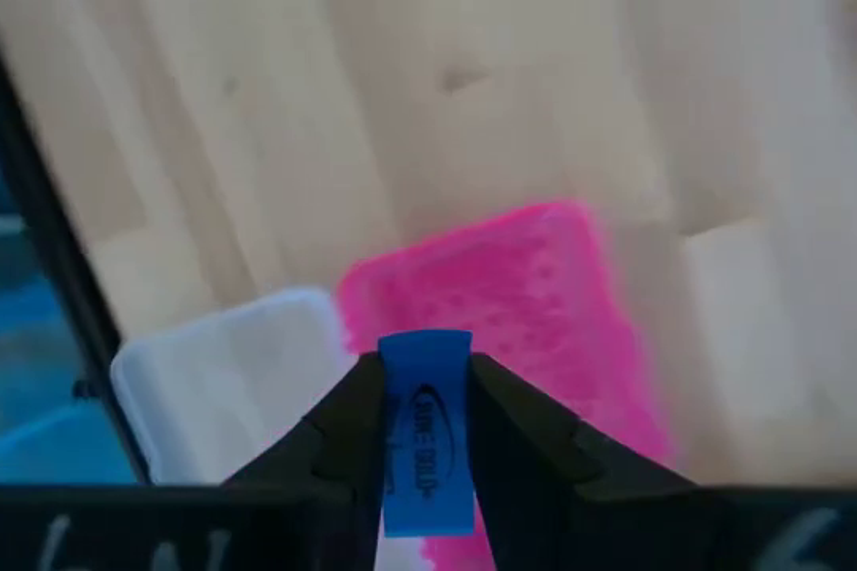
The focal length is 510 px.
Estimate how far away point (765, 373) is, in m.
0.28
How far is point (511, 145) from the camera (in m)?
0.27
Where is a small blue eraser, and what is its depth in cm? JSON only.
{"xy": [426, 452], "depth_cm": 9.7}
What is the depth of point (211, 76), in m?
0.28
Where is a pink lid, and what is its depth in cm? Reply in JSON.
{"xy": [543, 343], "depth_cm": 28.8}
